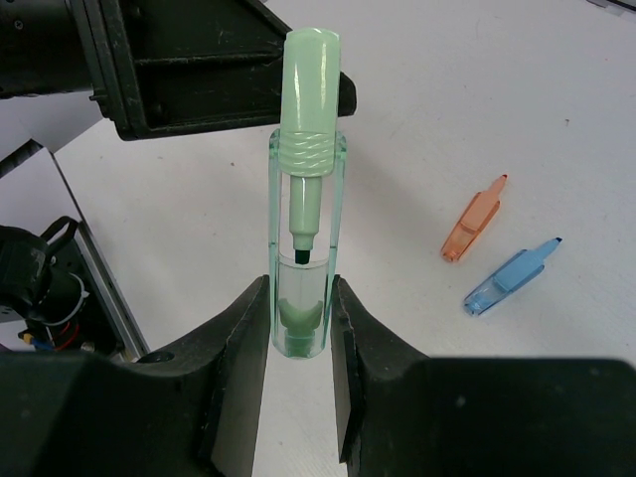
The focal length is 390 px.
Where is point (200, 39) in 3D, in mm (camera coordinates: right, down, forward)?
(-41, -71, 134)

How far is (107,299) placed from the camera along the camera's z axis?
1.541 feet

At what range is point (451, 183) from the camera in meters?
0.438

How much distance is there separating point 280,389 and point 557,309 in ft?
0.900

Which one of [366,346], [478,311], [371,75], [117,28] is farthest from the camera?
[371,75]

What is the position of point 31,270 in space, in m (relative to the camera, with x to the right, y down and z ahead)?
(-0.289, 0.027, 0.387)

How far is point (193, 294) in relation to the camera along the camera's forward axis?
45.2 centimetres

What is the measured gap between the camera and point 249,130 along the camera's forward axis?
21.34 inches

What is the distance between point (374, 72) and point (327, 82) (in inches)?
17.91

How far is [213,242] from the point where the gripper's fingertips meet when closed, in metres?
0.349

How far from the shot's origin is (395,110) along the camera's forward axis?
49.9cm

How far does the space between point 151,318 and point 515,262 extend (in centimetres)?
39.8

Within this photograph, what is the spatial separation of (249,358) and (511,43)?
0.568m

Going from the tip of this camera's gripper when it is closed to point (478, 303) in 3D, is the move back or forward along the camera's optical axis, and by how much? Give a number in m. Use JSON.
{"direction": "forward", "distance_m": 0.220}

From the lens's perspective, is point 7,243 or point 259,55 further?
point 7,243

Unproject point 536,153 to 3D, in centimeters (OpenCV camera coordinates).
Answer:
(24.2, -10.1, 42.9)

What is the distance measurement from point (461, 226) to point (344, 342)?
351 mm

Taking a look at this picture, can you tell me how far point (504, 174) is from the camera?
427mm

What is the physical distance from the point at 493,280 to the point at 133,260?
0.421 meters

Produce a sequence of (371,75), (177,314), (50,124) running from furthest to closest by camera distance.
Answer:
(50,124) → (371,75) → (177,314)

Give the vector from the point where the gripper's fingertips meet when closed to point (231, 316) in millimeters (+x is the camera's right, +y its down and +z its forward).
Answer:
(-17, 3, -46)

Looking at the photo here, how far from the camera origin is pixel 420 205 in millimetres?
435

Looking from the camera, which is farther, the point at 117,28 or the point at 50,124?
the point at 50,124

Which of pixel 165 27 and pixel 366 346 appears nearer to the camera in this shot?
pixel 366 346

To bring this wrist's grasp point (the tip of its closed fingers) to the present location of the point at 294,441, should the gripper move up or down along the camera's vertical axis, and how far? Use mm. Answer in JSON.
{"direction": "down", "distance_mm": 168}

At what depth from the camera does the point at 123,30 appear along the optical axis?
4.71 inches

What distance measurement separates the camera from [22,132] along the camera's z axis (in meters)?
0.626
